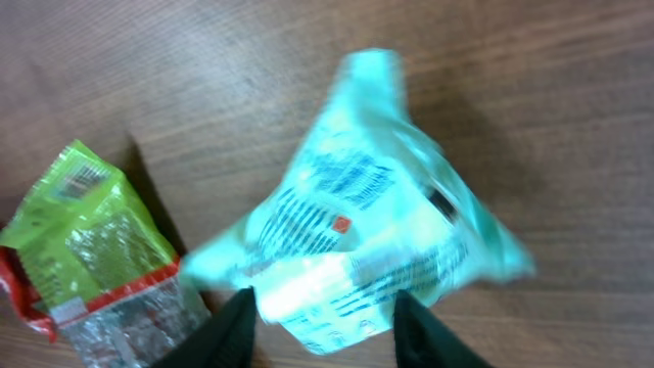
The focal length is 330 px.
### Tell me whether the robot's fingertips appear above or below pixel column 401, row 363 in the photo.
The robot's fingertips appear above pixel column 401, row 363 in the photo.

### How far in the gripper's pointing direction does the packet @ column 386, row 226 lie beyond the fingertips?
Roughly 7 mm ahead of the tips.

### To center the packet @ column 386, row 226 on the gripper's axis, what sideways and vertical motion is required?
The gripper should go 18 mm to the right and 22 mm up.

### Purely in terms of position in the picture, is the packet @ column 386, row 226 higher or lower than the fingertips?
In the picture, the packet @ column 386, row 226 appears higher than the fingertips.

